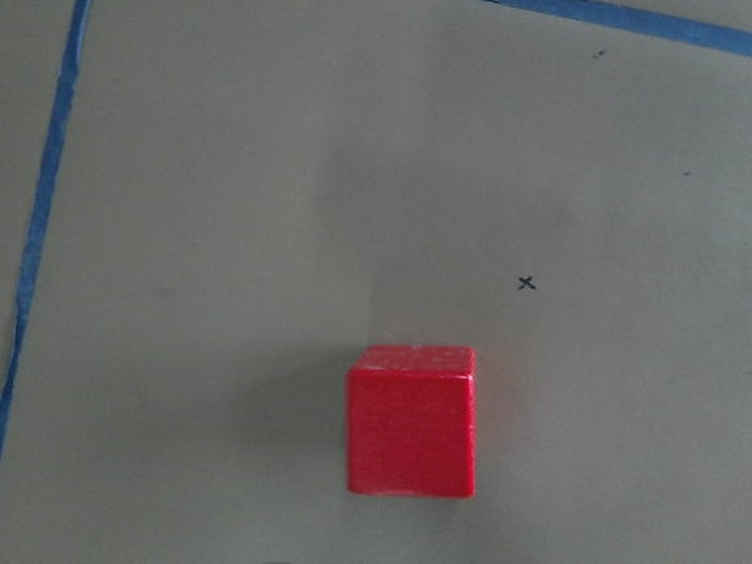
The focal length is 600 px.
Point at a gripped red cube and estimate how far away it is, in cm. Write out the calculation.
Pixel: (410, 393)
Edges: (347, 421), (474, 421)
Size in pixels = 474 - 347 = 127 px
Actual size ≈ 4.9 cm
Distance from the camera = focal length * actual size / size in pixels = 600 * 4.9 / 127 = 23.1 cm
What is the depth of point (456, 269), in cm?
27.8
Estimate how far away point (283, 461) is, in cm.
28.9
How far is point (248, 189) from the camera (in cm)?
28.6
